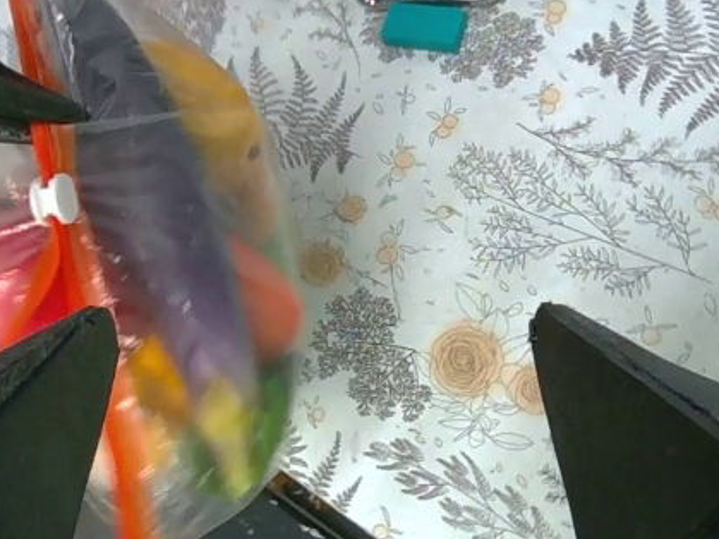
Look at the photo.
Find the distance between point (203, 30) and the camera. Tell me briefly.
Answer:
Somewhere near 53.1 cm.
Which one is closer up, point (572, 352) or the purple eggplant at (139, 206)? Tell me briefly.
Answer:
Pretty sure it's point (572, 352).
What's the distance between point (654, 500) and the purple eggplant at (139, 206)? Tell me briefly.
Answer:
My estimate is 18.3 cm.
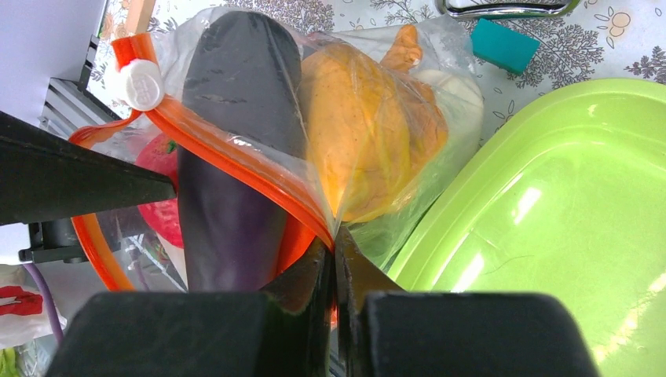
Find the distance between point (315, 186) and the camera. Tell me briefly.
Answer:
Somewhere near 11.7 cm.
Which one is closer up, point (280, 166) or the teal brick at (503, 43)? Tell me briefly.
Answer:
Pretty sure it's point (280, 166).
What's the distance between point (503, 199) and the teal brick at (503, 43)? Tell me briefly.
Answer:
My estimate is 12.5 cm.
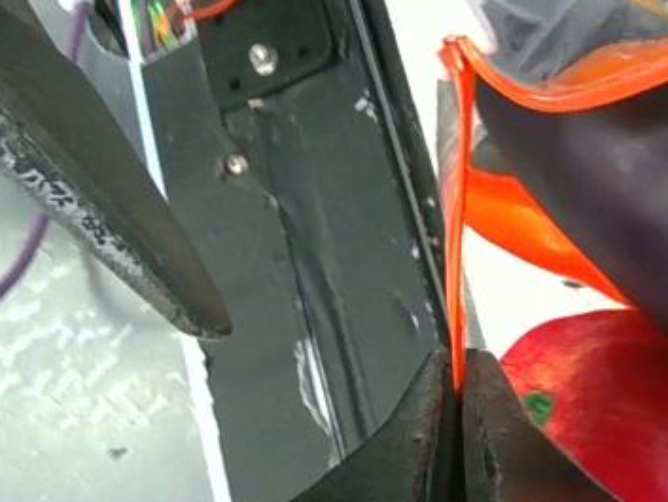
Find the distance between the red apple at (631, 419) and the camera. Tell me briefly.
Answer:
Somewhere near 14.0 cm.
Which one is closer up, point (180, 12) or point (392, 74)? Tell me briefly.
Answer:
Pretty sure it's point (392, 74).
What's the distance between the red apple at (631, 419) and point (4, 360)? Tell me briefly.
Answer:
My estimate is 40.0 cm.
